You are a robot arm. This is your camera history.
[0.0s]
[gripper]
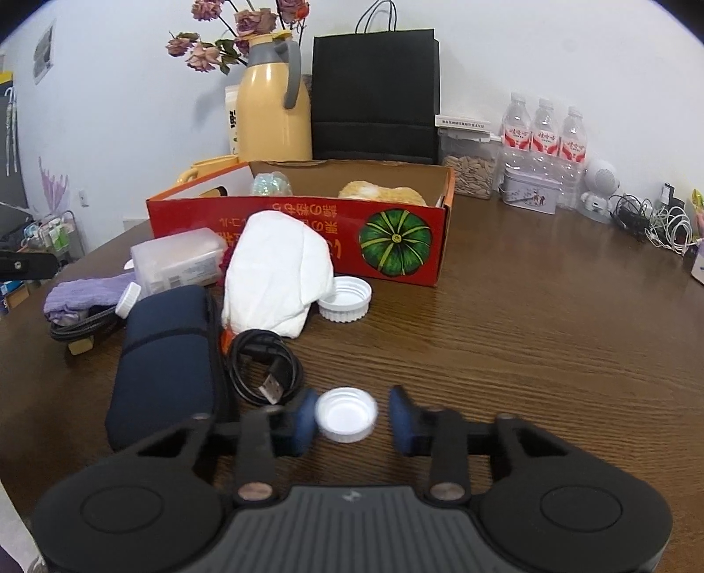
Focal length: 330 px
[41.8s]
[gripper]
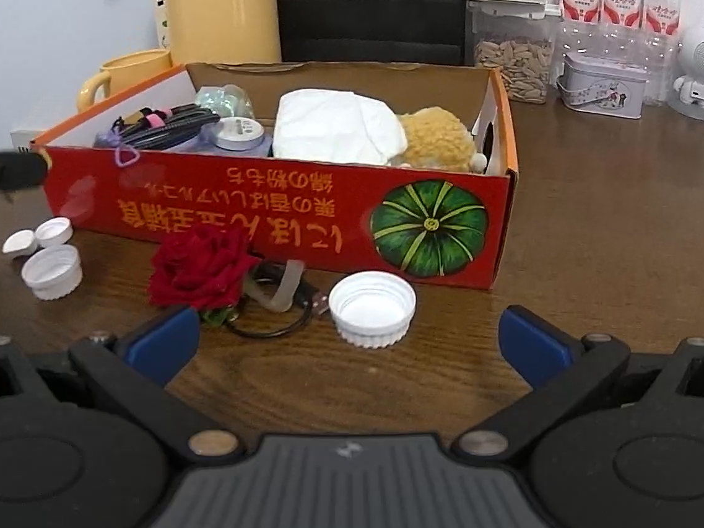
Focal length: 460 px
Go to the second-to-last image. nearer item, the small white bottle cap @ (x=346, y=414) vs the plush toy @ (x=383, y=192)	The small white bottle cap.
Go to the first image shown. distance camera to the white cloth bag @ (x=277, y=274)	0.23m.
